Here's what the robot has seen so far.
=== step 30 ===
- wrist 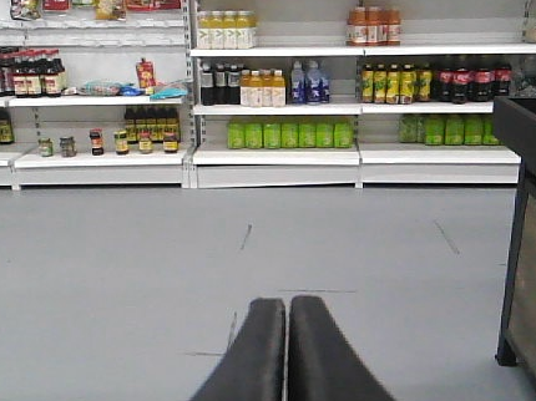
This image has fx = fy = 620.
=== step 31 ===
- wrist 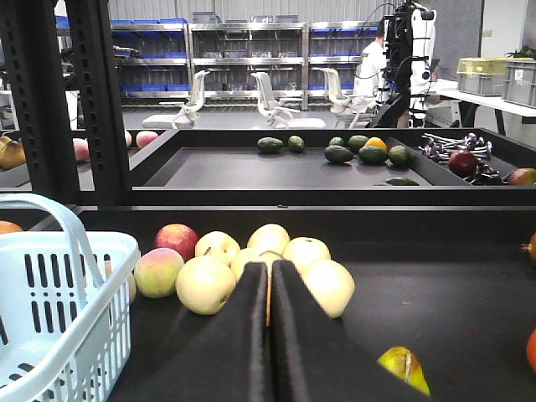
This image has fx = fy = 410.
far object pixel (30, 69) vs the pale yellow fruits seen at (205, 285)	Pixel (30, 69).
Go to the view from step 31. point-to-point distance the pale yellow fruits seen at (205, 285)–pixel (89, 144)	0.4 meters.
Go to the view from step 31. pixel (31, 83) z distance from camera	0.8 meters.
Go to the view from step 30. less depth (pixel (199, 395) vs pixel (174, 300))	Pixel (199, 395).
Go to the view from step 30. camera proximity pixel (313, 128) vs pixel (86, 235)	Pixel (86, 235).
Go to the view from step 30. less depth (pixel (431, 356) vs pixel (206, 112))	Pixel (431, 356).
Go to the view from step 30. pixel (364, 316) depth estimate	2.0 meters.
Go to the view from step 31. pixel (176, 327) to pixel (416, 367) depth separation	0.2 meters.
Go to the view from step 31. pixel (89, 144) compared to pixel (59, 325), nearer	Pixel (59, 325).
